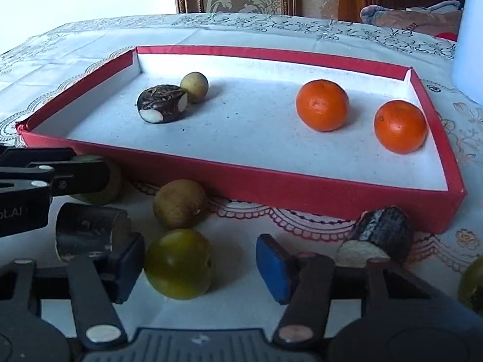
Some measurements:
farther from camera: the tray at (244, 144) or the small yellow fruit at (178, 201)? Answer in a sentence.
Between the tray at (244, 144) and the small yellow fruit at (178, 201), the object deeper in the scene is the tray.

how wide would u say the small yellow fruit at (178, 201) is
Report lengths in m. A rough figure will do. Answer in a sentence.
The width across the small yellow fruit at (178, 201) works out to 0.03m.

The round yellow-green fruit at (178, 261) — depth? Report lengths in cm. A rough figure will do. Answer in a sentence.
The distance between the lens and the round yellow-green fruit at (178, 261) is 12cm.

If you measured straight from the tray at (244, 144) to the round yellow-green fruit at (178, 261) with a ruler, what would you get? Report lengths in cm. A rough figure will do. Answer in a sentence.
Measured point to point, the tray at (244, 144) and the round yellow-green fruit at (178, 261) are 14cm apart.

